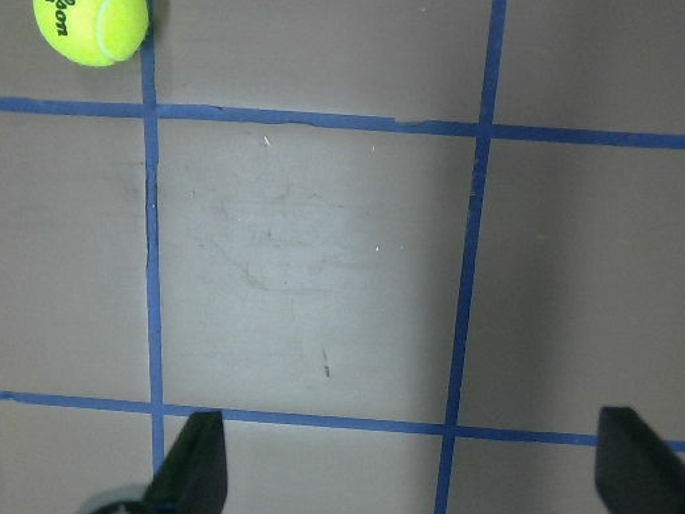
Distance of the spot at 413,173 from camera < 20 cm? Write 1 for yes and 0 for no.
0
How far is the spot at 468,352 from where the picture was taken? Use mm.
476 mm, roughly.
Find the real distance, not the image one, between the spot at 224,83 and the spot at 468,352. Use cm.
26.9 cm or so.
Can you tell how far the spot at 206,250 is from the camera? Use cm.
47.1 cm.
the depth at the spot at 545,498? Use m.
It's 0.504 m away.
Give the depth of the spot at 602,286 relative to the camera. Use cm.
I'd estimate 45.6 cm.
